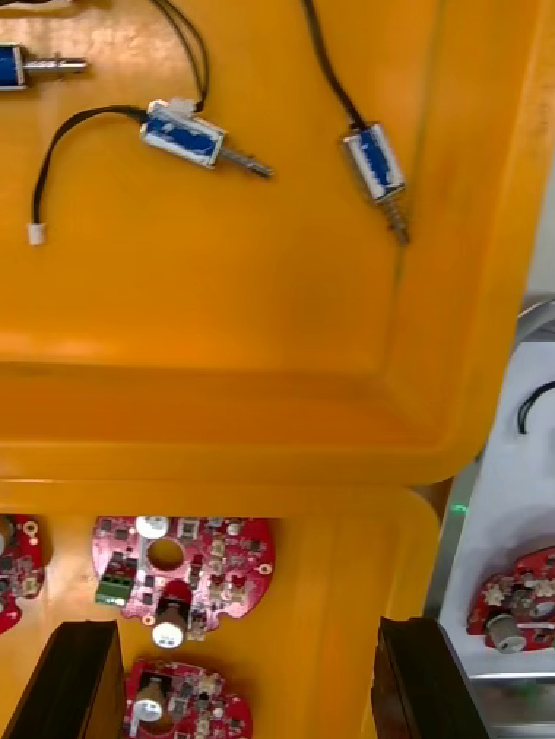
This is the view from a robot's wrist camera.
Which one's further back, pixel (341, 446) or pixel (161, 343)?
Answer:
Pixel (161, 343).
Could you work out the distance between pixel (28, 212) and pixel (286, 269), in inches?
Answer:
4.3in.
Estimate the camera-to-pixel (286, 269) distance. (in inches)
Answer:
10.0in.
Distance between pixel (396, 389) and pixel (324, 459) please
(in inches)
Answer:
2.5in.
